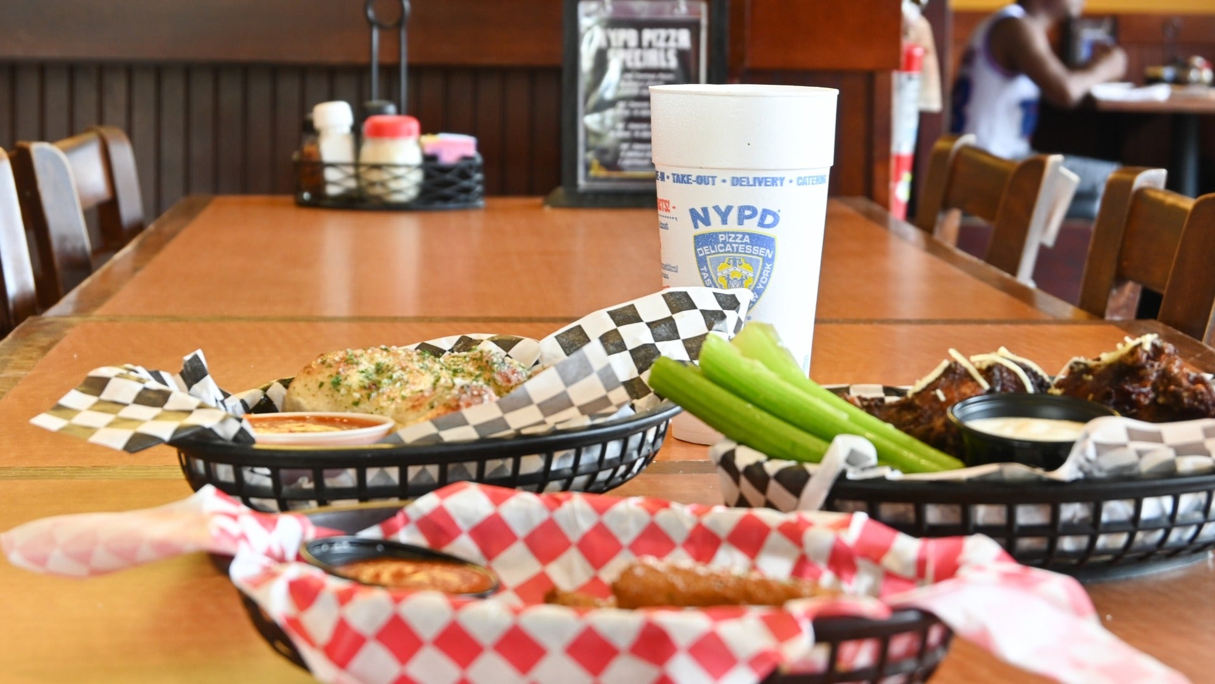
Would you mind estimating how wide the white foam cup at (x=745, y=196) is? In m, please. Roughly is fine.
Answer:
Somewhere near 0.08 m.
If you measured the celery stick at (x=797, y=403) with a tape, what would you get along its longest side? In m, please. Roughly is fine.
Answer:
Maybe 0.11 m.
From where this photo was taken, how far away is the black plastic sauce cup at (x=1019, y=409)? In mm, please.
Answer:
About 833 mm.
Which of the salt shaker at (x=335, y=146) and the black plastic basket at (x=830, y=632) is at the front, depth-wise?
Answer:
The black plastic basket sits closer.
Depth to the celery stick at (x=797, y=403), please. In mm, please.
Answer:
I'd estimate 805 mm.
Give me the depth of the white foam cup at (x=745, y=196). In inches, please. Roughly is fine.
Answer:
It's 37 in away.
